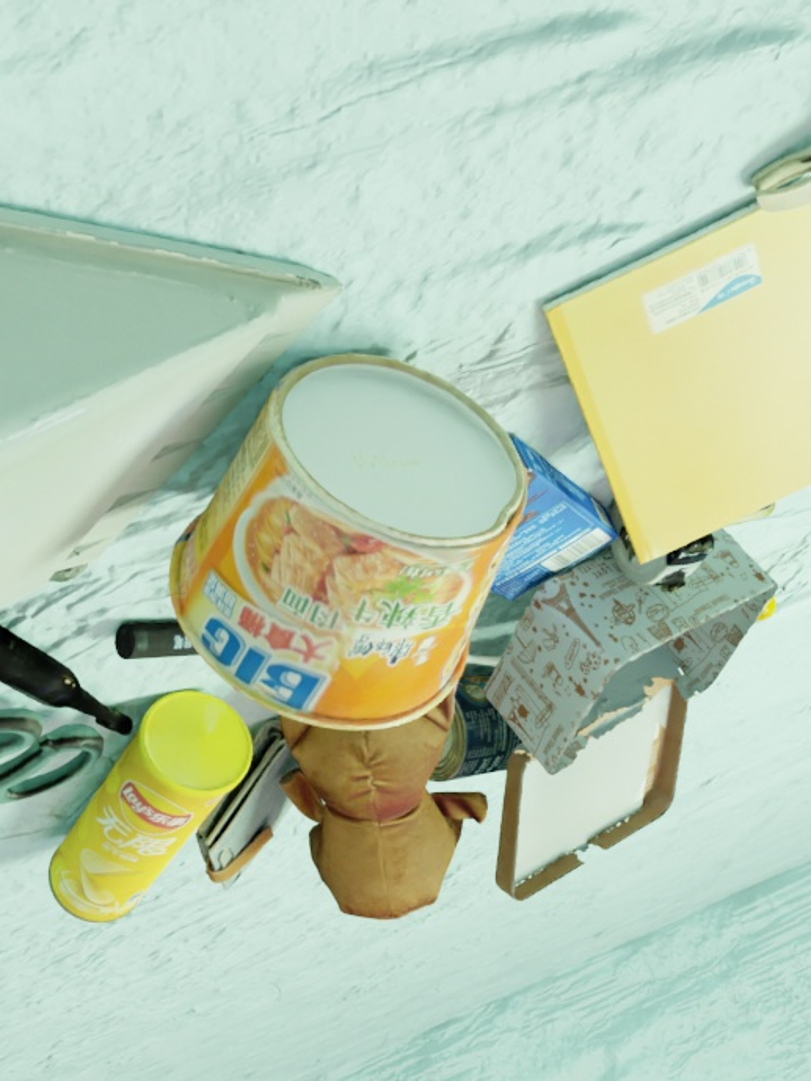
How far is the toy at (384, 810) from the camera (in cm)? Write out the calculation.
Edge pixels: (387, 728), (387, 919)
Physical size across the line of sight ≈ 13.1 cm
Size in the image = 919 - 728 = 191 px
Focal length ≈ 1440 px
Depth = focal length * physical size / size in the image = 1440 * 13.1 / 191 = 98.8 cm
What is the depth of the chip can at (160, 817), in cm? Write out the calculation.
Edge pixels: (227, 704), (60, 904)
Physical size across the line of sight ≈ 17.2 cm
Size in the image = sqrt((227 - 60)^2 + (904 - 704)^2) = 261 px
Depth = focal length * physical size / size in the image = 1440 * 17.2 / 261 = 94.9 cm
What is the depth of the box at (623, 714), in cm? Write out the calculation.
Edge pixels: (717, 533), (534, 893)
Physical size across the line of sight ≈ 28.6 cm
Size in the image = sqrt((717 - 534)^2 + (893 - 533)^2) = 404 px
Depth = focal length * physical size / size in the image = 1440 * 28.6 / 404 = 101.9 cm
